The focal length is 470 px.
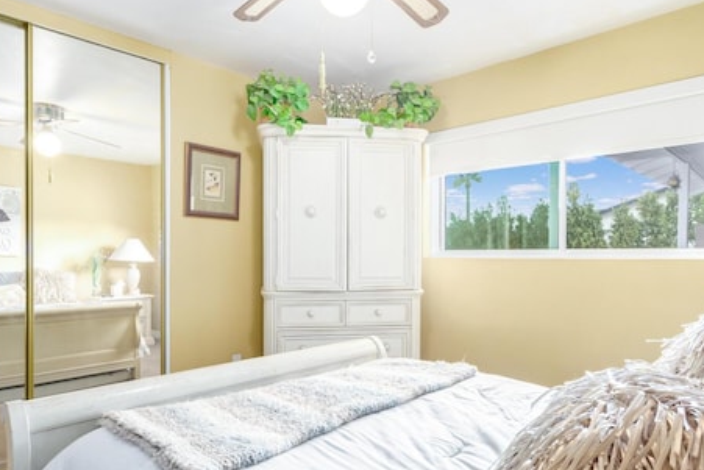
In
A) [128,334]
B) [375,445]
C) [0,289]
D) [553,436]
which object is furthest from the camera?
[128,334]

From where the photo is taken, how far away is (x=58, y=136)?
8.23 feet

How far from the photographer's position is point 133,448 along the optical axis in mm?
999

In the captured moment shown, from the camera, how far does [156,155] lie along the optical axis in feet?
9.65

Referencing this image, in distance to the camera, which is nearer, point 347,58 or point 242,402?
point 242,402

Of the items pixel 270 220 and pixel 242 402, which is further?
pixel 270 220

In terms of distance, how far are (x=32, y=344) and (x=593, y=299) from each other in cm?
315

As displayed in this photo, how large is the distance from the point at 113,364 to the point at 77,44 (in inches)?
72.7

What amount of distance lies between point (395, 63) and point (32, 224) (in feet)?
7.98

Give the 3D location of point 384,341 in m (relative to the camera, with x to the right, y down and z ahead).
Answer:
(0.22, 0.74, 3.17)

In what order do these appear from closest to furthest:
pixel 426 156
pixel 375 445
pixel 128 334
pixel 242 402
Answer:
pixel 375 445 < pixel 242 402 < pixel 128 334 < pixel 426 156

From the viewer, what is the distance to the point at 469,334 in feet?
10.7

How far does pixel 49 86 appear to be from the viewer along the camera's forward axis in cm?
249

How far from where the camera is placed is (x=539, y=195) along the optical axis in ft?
10.4

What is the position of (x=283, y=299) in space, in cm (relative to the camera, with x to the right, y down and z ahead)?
(-47, 44, 310)

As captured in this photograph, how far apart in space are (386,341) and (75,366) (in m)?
1.92

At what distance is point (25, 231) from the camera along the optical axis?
236cm

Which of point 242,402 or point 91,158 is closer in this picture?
point 242,402

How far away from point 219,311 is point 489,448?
2.43 meters

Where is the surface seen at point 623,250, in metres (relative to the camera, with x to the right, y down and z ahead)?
(1.56, 0.10, 2.78)

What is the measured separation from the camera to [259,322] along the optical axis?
3.45 meters

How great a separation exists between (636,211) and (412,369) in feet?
6.25

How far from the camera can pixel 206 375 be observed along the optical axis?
58.7 inches
